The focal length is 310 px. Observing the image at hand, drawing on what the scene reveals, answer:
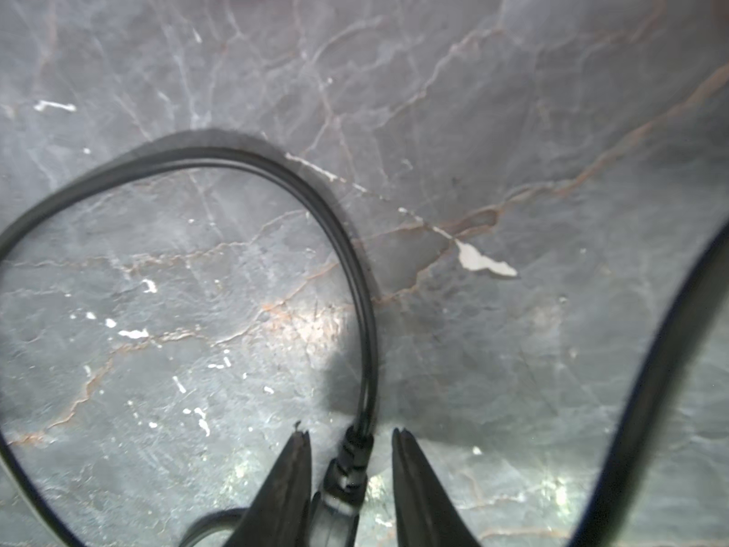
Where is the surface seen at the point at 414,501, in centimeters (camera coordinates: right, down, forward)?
(1.1, 4.7, 6.9)

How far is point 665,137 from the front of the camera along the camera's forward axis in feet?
0.220

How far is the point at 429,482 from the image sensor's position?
2.80 inches

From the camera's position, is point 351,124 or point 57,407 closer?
point 351,124

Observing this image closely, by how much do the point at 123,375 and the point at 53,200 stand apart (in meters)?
0.066

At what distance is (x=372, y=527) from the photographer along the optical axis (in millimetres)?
120

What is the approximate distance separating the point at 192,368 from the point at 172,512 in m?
0.085

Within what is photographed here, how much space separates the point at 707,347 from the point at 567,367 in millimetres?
30

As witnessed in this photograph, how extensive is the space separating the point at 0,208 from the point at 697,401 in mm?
228

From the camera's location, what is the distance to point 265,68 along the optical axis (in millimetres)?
76

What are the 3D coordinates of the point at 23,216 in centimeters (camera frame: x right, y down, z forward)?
(-12.4, -1.9, 10.5)

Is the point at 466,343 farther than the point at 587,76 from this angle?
Yes

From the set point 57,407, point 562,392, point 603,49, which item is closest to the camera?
point 603,49

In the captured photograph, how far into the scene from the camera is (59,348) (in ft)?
0.406

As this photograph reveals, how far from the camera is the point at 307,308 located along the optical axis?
0.313ft

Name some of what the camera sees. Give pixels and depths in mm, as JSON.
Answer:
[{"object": "black plug", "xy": [345, 474], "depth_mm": 97}]

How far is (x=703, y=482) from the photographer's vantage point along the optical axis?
0.292ft

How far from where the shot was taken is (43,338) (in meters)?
0.123
